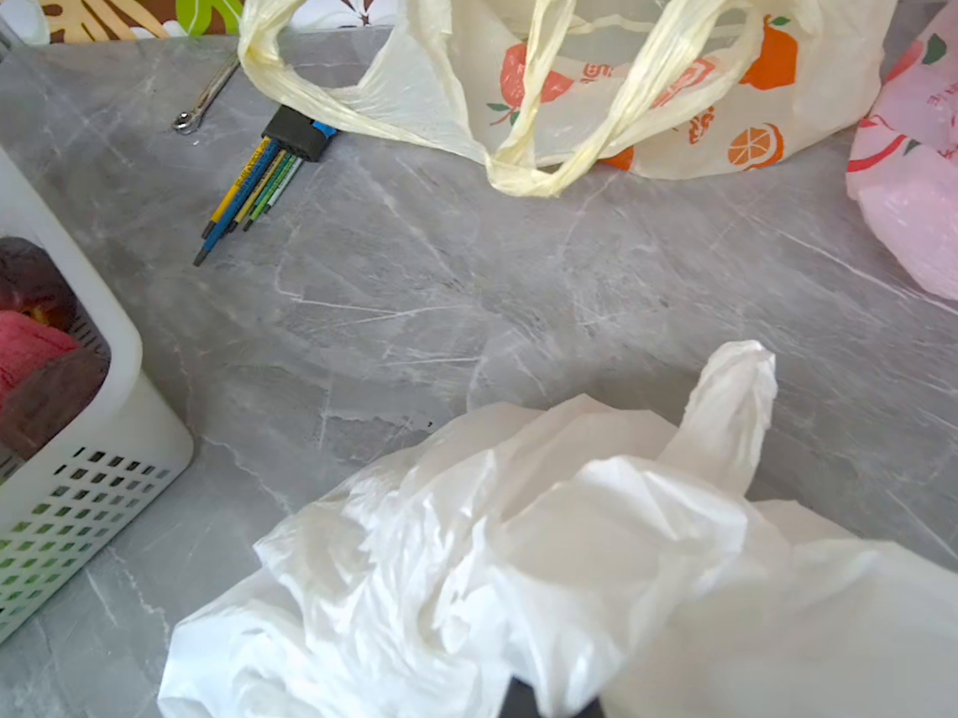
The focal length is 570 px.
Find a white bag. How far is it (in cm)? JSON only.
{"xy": [679, 21], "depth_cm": 19.9}
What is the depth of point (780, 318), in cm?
34.4
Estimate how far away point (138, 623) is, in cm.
31.8
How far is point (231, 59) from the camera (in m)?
0.568
